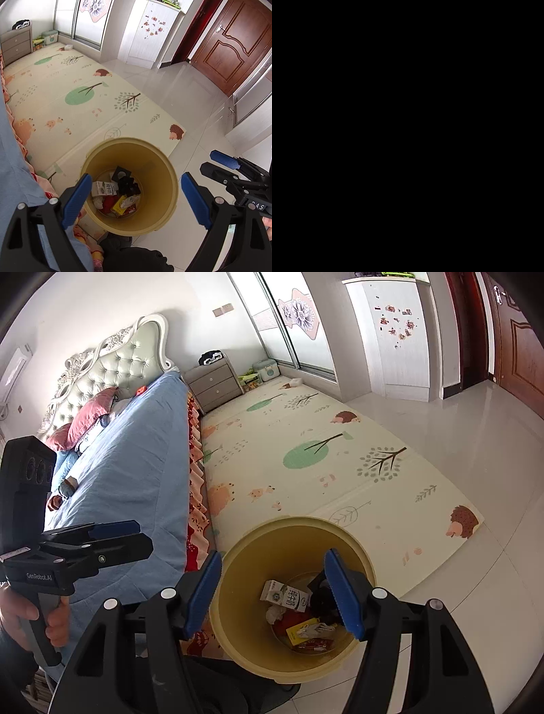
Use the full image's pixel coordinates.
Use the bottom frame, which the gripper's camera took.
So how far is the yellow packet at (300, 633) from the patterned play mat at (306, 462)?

I get 64.4 cm.

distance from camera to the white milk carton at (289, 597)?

It's about 45.4 cm away.

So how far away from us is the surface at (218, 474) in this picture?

101.8 cm, roughly.

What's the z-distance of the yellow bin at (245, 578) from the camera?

Approximately 42.0 cm.

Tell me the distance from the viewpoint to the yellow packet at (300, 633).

Around 40.6 cm.

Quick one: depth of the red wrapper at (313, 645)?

The depth is 41.8 cm.

